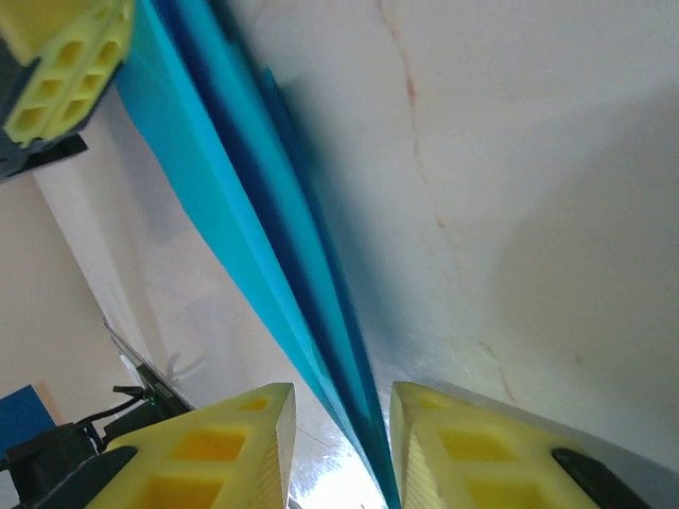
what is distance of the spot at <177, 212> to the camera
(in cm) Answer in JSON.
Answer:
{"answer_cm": 17.8}
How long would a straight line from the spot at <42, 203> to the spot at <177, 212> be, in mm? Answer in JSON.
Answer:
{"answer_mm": 556}
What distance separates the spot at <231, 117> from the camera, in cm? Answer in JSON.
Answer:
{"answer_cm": 9.2}
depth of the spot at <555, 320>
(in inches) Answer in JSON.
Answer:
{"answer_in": 2.5}
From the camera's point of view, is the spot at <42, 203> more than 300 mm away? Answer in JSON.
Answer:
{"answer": true}
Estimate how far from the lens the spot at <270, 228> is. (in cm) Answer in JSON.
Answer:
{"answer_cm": 9.5}
